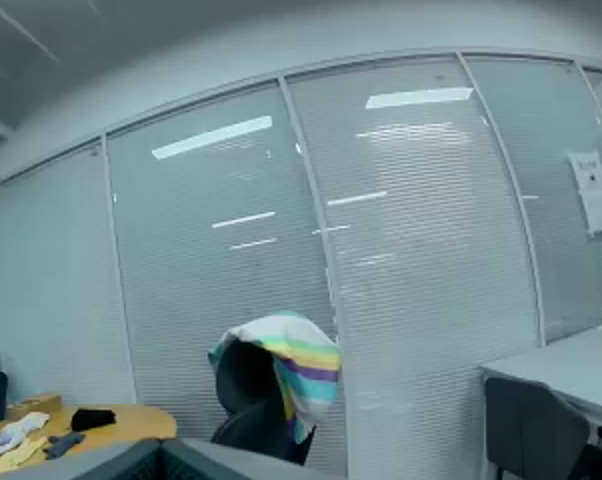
Could you estimate how far the point at (357, 217) is from the camera? Report lengths in m.
=> The camera is 1.5m from the point at (357, 217).
So how far away from us is the garment at (289, 365) in this picture? Report lengths in m.
=> Roughly 0.5m from the viewpoint.
what depth is the point at (165, 325) at
Report lengths in m.
=> I'd say 1.3m.
distance camera the point at (15, 347)
Report lengths in m.
=> Approximately 1.2m.
Which lies at the greater depth: the point at (139, 355) or the point at (35, 445)?
=> The point at (139, 355) is deeper.
